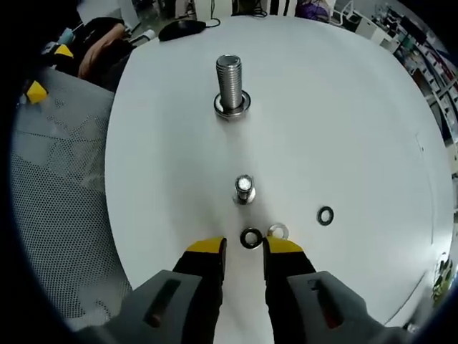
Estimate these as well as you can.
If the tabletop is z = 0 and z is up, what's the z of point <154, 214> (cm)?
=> It's 0.0 cm up.
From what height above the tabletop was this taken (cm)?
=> It's 14.2 cm up.
